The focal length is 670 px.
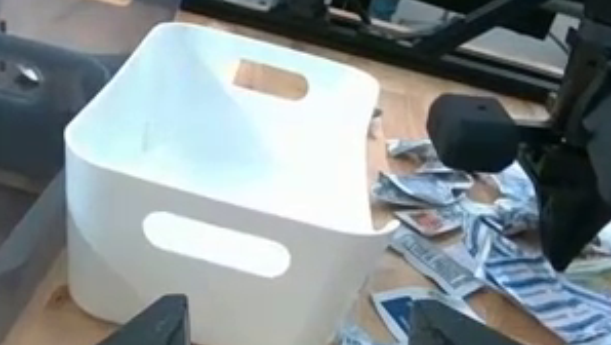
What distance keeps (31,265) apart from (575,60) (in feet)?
0.988

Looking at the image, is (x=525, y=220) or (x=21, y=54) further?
(x=525, y=220)

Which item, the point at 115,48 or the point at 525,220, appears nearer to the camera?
the point at 525,220

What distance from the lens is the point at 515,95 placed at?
30.00 inches

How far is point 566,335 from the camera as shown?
1.298 ft

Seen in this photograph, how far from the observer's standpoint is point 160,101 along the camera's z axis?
1.391ft

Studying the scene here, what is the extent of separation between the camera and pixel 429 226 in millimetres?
444

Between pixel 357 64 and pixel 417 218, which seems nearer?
pixel 417 218

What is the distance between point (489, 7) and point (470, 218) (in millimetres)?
380

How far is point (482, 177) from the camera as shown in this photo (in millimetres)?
527

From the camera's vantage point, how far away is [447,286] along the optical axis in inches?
15.53

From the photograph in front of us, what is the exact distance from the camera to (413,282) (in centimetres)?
38.9

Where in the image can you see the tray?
(222, 185)

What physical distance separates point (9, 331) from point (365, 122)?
23.7 centimetres

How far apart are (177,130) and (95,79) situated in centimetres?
8.8

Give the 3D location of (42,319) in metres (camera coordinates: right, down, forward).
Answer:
(-0.125, 0.069, 0.300)

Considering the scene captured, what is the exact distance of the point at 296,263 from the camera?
0.276 metres

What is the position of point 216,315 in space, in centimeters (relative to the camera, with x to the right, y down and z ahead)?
(-4.0, 6.4, 29.3)
